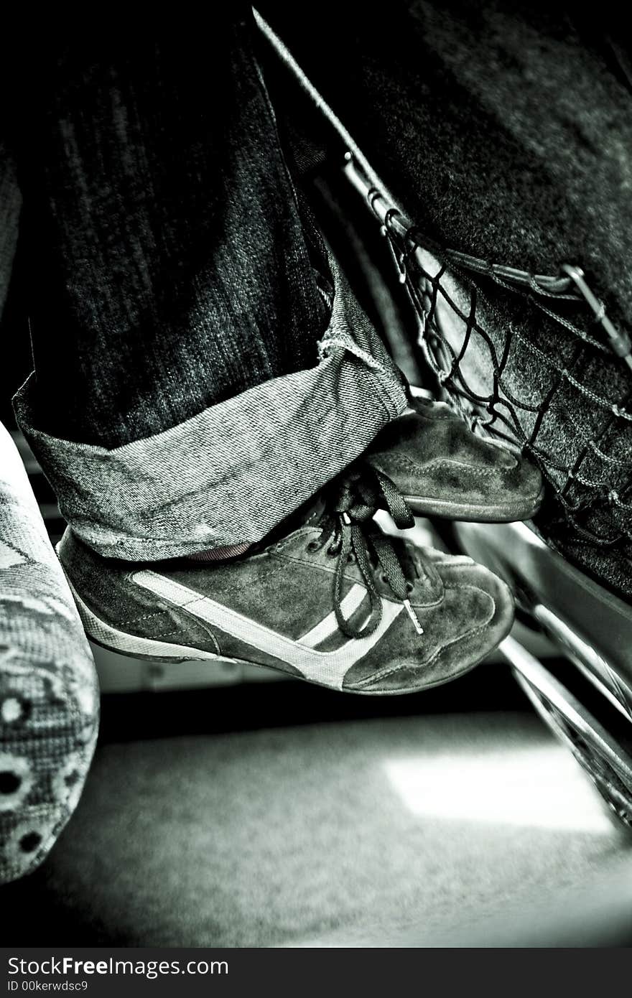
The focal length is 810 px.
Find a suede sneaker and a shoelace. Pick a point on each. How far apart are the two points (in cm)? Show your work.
Suede sneaker: at (306, 601), depth ~ 49.9 cm
Shoelace: at (368, 543), depth ~ 51.5 cm
Difference in the image plane ~ 5.2 cm
Depth difference = 51.5 - 49.9 = 1.6 cm
Straight-line distance = sqrt(difference in the image plane**2 + depth difference**2) = sqrt(5.2**2 + 1.6**2) = 5.4 cm
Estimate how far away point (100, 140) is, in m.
0.405
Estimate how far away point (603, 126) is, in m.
0.355
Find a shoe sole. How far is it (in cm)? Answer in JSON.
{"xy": [197, 655], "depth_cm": 50.7}
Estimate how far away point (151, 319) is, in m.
0.423
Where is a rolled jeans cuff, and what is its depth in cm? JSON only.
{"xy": [227, 451], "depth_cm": 43.9}
